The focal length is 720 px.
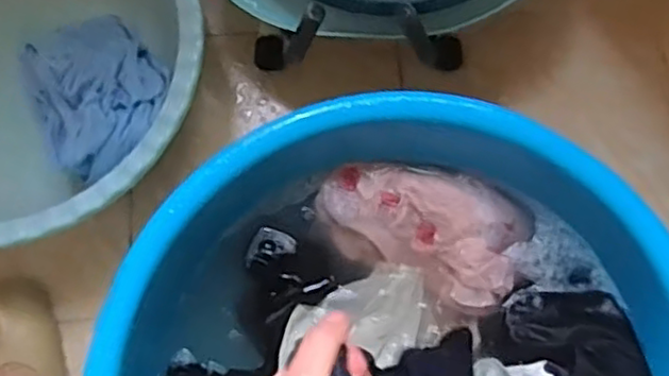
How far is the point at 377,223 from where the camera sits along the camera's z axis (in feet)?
2.199

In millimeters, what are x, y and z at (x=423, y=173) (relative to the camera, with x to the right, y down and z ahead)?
(84, -14, 667)

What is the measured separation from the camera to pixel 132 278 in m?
0.583

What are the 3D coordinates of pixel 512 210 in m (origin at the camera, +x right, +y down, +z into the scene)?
(0.168, 0.021, 0.671)

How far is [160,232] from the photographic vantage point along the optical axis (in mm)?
592

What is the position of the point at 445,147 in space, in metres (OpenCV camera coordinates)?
(0.105, -0.039, 0.670)

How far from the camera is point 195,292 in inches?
25.90

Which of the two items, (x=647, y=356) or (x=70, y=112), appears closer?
(x=647, y=356)

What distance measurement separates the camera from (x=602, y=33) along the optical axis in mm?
791

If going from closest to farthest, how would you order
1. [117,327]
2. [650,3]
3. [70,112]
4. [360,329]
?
[117,327], [360,329], [70,112], [650,3]

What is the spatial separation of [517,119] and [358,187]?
0.524 feet

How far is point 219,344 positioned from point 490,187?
28.9 centimetres

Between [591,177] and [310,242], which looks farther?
[310,242]

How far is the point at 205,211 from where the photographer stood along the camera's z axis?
651 millimetres

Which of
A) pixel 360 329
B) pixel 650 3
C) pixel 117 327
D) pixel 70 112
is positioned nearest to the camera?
pixel 117 327

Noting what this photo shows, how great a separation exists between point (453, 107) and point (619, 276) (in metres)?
0.214

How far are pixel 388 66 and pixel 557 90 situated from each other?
0.188 m

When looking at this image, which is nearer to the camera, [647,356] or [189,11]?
[647,356]

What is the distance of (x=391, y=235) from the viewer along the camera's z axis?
2.201ft

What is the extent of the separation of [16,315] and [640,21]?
743mm

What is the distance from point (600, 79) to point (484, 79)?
0.129 meters

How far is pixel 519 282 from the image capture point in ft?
2.154

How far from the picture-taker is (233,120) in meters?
0.799
